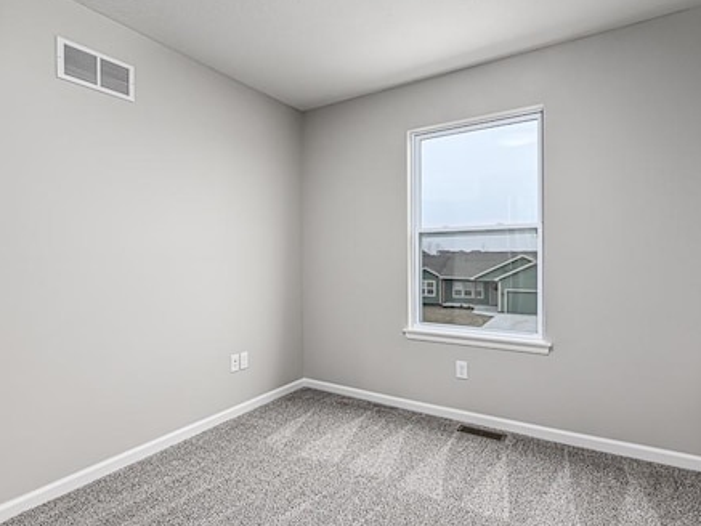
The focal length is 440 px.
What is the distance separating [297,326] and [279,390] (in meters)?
0.60

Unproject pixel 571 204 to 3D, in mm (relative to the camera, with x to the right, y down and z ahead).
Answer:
(1397, -371, 2998)

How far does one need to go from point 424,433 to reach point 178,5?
307 centimetres

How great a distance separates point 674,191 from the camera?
2.72m

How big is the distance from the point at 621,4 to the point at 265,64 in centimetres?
214

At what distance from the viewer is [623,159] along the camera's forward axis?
2.84 metres

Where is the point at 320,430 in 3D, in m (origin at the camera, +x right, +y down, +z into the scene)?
(-0.23, 1.20, 3.11)

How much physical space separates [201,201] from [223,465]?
1.75m

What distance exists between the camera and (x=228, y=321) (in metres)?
3.28

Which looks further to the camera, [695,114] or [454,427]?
[454,427]

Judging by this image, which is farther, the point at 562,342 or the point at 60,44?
the point at 562,342

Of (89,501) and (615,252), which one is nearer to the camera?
(89,501)

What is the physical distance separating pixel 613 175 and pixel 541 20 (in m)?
1.02

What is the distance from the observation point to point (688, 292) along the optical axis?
8.81ft

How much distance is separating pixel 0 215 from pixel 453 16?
261 cm

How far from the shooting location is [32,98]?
204 cm

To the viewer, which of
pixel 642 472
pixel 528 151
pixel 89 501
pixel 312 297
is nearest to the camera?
pixel 89 501

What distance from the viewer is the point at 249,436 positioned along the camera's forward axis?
2.95 metres

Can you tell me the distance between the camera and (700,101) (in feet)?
8.74

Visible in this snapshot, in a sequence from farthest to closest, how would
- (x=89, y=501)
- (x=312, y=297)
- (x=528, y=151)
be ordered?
(x=312, y=297) > (x=528, y=151) > (x=89, y=501)

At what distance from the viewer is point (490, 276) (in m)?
3.39

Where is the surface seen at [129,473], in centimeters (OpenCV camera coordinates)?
(-128, 122, 239)

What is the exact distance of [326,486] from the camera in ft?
7.74
